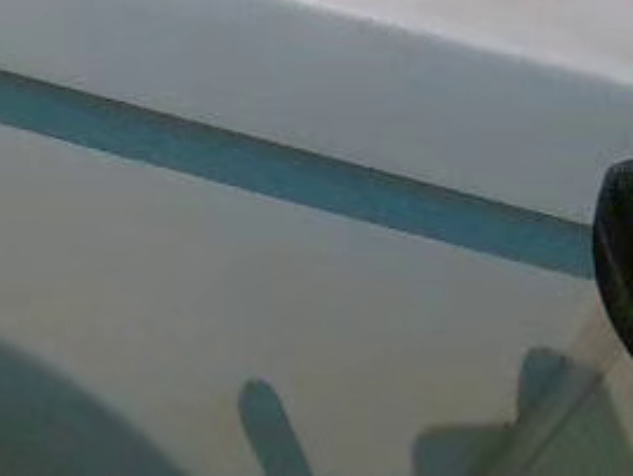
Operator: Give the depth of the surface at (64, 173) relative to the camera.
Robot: Roughly 21.2 cm.
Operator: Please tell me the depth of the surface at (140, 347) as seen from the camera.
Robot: Roughly 27.0 cm.
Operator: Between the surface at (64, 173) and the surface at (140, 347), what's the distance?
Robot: Roughly 7.4 cm.
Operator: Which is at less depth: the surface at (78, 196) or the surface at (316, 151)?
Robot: The surface at (316, 151).
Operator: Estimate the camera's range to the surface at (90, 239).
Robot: Roughly 23.1 cm.
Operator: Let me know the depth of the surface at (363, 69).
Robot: Roughly 15.7 cm.
